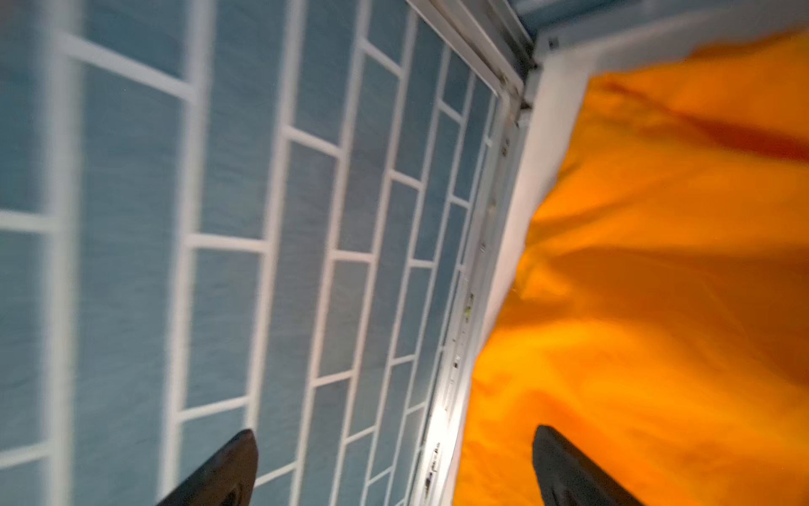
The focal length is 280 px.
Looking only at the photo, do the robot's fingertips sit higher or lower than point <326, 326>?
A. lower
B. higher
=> A.
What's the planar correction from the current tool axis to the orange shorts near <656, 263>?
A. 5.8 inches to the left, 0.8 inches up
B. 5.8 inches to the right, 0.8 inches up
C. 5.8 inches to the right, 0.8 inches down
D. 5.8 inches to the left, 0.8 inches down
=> B.
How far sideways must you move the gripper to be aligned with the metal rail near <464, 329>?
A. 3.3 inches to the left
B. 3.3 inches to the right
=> B.
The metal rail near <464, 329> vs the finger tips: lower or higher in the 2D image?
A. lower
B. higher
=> B.
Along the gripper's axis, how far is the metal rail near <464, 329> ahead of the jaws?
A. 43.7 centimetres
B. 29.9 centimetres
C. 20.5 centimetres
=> C.
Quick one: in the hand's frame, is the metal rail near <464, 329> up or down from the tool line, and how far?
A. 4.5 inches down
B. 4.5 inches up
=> A.
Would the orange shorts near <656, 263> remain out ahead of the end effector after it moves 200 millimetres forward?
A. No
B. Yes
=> A.
